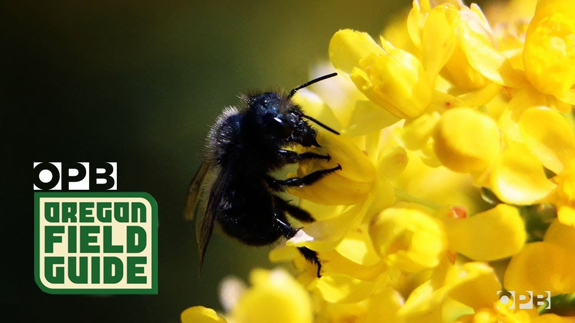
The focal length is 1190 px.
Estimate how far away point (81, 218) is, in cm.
9.0
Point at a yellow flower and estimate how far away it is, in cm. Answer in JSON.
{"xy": [382, 73], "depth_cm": 6.9}
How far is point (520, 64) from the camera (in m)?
0.069
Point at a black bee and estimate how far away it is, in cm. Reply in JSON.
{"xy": [251, 171], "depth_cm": 7.9}
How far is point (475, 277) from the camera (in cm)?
6.6
